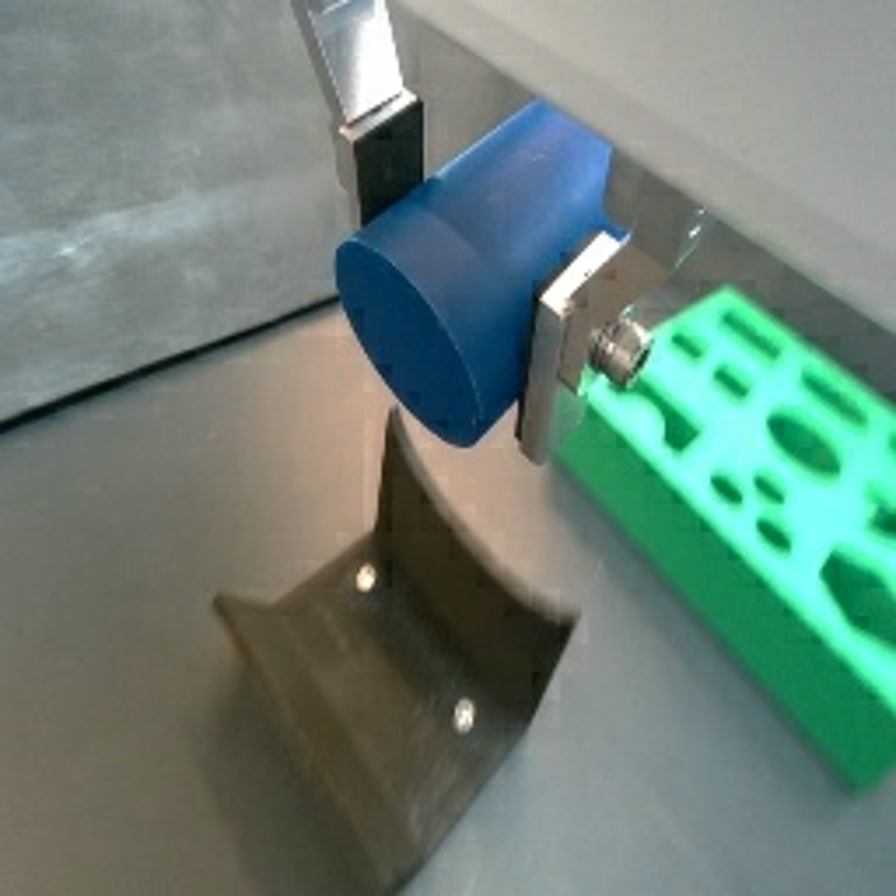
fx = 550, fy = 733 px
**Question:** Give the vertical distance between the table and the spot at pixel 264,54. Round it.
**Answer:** 0.11 m

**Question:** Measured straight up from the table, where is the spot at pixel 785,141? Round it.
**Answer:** 0.24 m

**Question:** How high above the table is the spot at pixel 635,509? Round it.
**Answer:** 0.02 m

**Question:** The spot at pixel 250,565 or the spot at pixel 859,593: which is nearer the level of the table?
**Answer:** the spot at pixel 250,565

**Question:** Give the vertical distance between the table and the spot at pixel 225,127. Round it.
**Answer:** 0.08 m

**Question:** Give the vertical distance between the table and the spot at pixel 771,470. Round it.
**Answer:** 0.05 m

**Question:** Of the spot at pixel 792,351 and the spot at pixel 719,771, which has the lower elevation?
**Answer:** the spot at pixel 719,771

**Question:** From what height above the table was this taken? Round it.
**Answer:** 0.26 m

